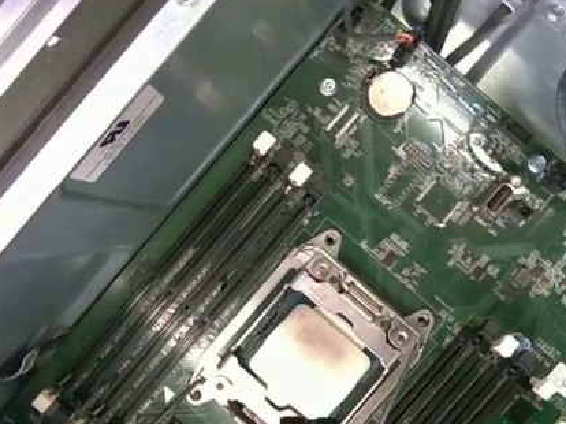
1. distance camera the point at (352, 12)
0.239 meters
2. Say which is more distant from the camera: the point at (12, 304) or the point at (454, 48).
the point at (454, 48)
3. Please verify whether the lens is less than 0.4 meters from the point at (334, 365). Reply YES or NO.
YES
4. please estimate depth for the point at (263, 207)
0.245 meters
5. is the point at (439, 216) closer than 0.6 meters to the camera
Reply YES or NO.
YES
